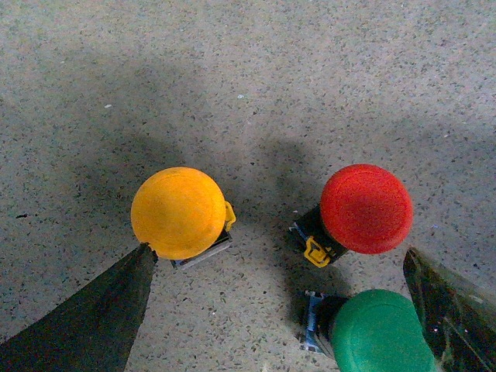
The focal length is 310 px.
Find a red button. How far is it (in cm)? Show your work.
Pixel: (366, 208)
Edge pixels: (320, 208), (412, 208)
Apparent size = 412 - 320 = 92 px
True size ~ 3.7 cm
Depth = focal length * true size / apparent size = 310 * 3.7 / 92 = 12.5 cm
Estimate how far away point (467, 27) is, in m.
0.255
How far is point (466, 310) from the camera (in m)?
0.073
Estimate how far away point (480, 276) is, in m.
0.187
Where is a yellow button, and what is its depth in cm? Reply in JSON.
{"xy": [178, 211], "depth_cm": 11.8}
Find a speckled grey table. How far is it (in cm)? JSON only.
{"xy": [256, 94], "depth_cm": 22.6}
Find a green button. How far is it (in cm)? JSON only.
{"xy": [380, 332], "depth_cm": 10.2}
